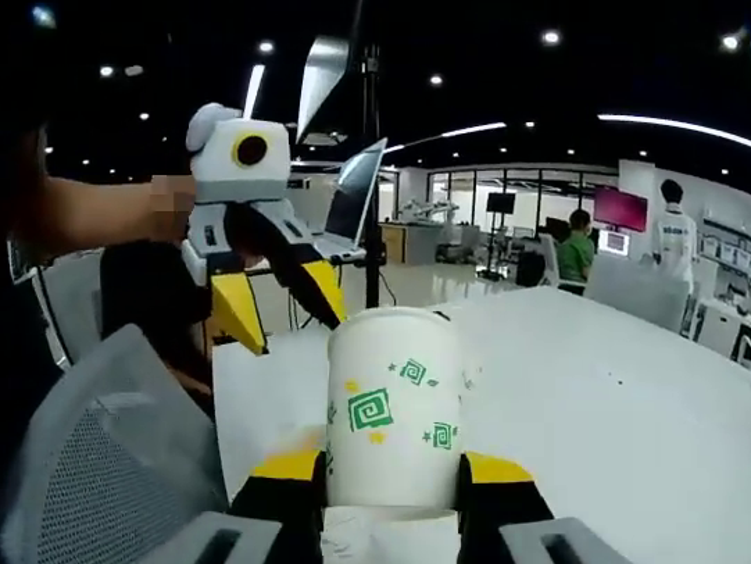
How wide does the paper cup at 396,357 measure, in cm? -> about 5.4 centimeters
